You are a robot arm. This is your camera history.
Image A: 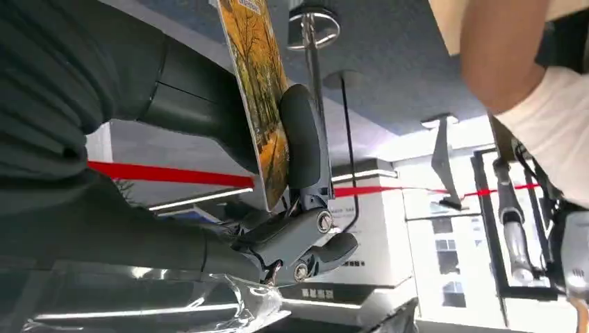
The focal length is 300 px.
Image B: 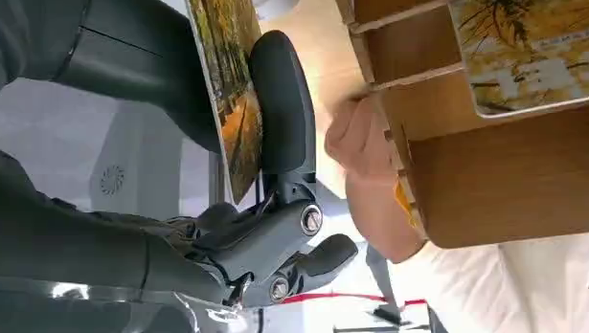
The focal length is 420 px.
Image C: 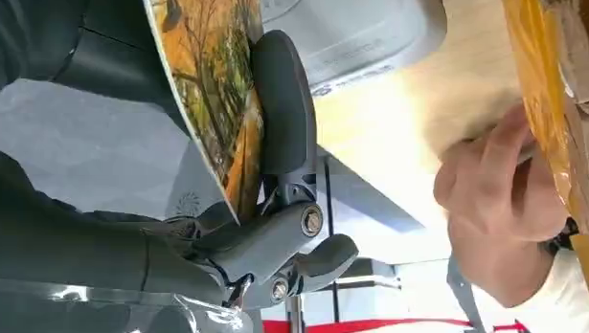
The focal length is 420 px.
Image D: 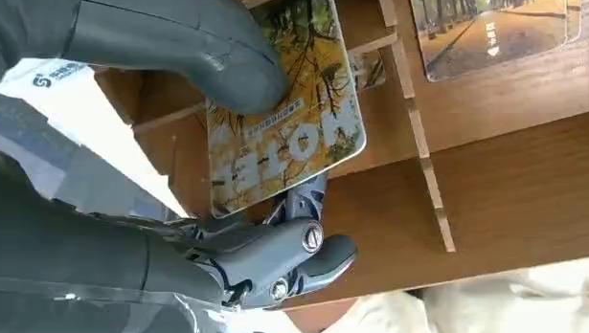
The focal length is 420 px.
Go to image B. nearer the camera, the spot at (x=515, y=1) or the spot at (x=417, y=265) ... The spot at (x=515, y=1)
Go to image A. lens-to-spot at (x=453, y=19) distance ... 1.3 feet
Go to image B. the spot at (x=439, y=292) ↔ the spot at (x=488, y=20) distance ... 1.9 feet
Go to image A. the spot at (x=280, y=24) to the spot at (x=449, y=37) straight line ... 3.4 feet
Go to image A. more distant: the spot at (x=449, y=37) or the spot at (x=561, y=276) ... The spot at (x=561, y=276)
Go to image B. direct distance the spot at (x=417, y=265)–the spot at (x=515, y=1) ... 1.8 feet
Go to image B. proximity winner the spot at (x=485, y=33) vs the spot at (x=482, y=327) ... The spot at (x=485, y=33)
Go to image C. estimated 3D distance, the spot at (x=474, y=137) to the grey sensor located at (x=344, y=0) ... 0.7 feet
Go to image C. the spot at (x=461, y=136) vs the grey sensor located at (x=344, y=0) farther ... The spot at (x=461, y=136)
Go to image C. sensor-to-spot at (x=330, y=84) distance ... 0.6 feet
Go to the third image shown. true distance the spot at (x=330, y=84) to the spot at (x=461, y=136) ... 0.5 feet
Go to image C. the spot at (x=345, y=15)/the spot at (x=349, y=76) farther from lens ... The spot at (x=349, y=76)
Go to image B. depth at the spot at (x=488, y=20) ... 0.4 feet
